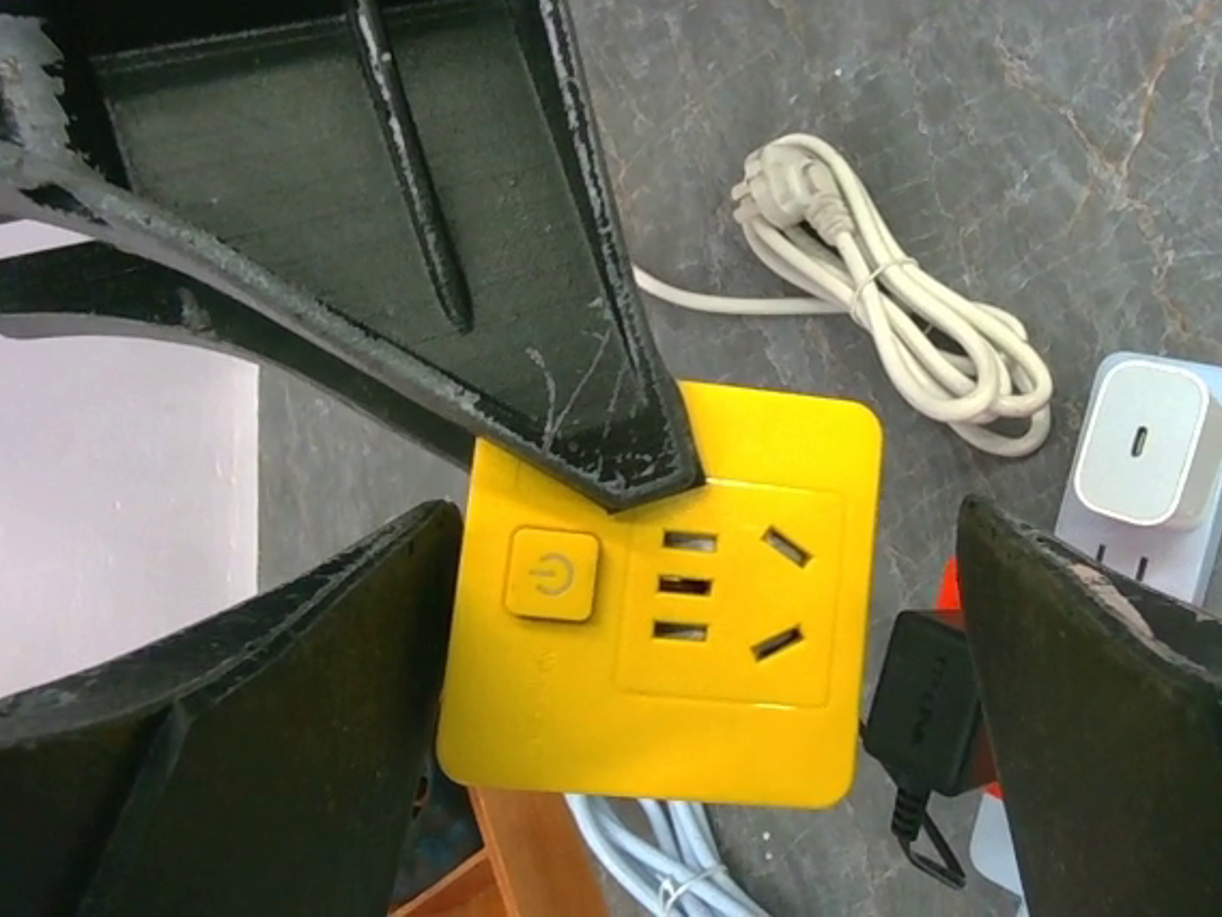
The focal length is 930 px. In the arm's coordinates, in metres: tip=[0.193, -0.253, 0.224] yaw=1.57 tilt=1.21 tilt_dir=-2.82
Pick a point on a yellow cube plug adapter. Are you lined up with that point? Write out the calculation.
Yellow cube plug adapter: pixel (661, 621)
Spot straight below the gripper: (706, 519)
Error right in the picture ≈ 0.006 m, ignoring height (the point only appears left of the landing spot because of the viewpoint)
Error up in the picture ≈ -0.015 m
Picture right, in the arm's axes = (cos(yaw), sin(yaw)) = (cos(1.57), sin(1.57)) = (0.001, 1.000)
Picture up, in the arm's axes = (-sin(yaw), cos(yaw)) = (-1.000, 0.001)
Move = error right × picture right + error up × picture up = 0.006 × (0.001, 1.000) + (-0.015) × (-1.000, 0.001) = (0.015, 0.006) m
Target = tip + move = (0.193, -0.253) + (0.015, 0.006) = (0.208, -0.247) m
Distance to move = √(0.015² + 0.006²) = 0.016 m
Lined up (within 0.02 m)? 0.016 < 0.02, so yes
